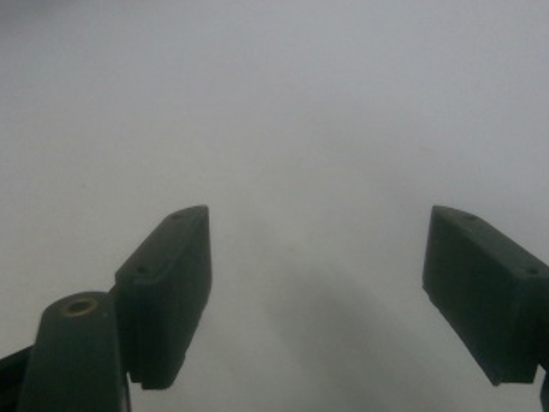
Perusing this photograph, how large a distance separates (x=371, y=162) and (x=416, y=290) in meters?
0.058

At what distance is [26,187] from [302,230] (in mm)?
116

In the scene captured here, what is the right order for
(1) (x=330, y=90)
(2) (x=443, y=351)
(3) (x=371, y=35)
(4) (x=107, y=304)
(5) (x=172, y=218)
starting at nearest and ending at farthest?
(4) (x=107, y=304), (5) (x=172, y=218), (2) (x=443, y=351), (1) (x=330, y=90), (3) (x=371, y=35)

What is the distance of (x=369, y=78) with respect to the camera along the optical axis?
0.616 ft

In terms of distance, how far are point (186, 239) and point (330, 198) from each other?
83mm

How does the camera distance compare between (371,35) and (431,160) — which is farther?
(371,35)

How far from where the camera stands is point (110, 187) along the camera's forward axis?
6.16 inches

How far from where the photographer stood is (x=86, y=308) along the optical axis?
67mm

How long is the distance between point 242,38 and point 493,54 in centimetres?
13.6

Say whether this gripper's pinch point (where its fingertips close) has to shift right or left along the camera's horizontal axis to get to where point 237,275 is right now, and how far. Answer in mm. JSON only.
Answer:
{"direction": "left", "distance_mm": 26}

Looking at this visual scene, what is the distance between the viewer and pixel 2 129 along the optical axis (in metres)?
0.173

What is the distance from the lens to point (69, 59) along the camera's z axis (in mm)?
197

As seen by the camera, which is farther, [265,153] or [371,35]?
[371,35]

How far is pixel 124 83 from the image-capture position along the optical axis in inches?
7.40

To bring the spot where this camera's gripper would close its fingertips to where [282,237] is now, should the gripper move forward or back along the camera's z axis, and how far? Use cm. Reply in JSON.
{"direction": "forward", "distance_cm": 3.2}

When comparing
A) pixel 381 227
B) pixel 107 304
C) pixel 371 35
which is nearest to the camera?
pixel 107 304

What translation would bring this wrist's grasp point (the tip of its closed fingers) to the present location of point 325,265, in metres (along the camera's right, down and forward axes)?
(0.007, 0.013, 0.026)

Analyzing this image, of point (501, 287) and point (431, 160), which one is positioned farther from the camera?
point (431, 160)

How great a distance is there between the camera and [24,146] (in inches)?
6.62

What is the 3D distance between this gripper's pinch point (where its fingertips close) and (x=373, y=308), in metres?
0.040

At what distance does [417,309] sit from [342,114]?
0.095 m

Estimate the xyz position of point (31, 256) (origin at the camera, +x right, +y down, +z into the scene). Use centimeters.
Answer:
(-9.1, 1.9, 14.1)

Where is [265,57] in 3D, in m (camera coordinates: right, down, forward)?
(-0.005, -0.078, 0.197)

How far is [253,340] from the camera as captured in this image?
125 millimetres

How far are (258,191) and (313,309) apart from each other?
0.053 m

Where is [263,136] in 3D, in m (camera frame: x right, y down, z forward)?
(-0.005, -0.031, 0.169)

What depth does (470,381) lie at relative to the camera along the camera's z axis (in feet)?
0.384
